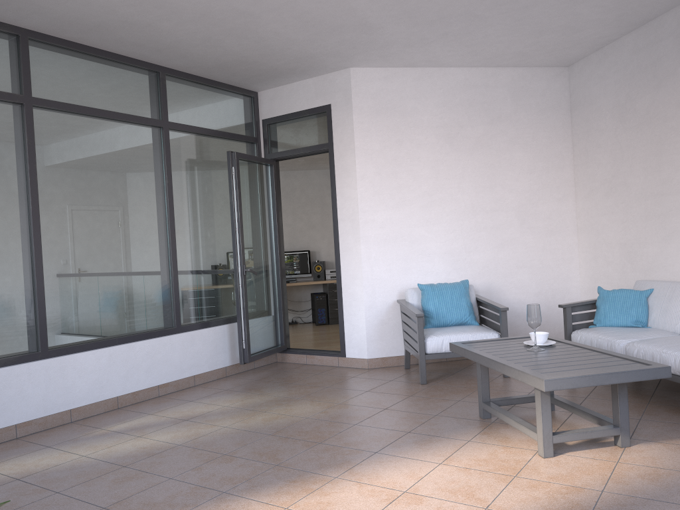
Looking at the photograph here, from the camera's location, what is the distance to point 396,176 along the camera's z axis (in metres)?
5.72

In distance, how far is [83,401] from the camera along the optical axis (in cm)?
447

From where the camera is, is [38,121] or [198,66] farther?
[198,66]

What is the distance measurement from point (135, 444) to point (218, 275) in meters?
2.24

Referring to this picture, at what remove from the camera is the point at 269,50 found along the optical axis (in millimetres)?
5039

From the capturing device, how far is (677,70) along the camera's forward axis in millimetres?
4623

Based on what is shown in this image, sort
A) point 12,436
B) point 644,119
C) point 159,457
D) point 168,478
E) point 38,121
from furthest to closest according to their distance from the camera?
1. point 644,119
2. point 38,121
3. point 12,436
4. point 159,457
5. point 168,478

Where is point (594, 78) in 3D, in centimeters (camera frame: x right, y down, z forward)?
(244, -169, 565)

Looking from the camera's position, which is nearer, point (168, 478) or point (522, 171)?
point (168, 478)

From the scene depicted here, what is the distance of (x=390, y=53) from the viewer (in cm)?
530

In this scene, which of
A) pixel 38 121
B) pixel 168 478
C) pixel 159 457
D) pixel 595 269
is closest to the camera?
pixel 168 478

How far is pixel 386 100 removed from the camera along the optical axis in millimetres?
5708

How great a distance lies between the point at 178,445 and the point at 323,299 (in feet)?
20.6

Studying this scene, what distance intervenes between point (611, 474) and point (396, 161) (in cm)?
356

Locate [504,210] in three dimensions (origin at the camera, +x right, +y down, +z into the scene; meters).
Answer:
(1.65, -0.45, 5.93)

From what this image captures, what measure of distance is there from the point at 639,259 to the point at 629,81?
1568 mm

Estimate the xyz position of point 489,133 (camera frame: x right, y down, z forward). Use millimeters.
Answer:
(1501, -1215, 5903)

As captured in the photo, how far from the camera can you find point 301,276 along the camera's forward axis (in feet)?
33.6

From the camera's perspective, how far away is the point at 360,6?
4.24 meters

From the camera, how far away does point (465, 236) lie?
5.85 metres

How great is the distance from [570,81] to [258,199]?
3411 mm

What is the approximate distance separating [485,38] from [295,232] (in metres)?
5.91

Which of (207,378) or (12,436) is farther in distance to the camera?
(207,378)
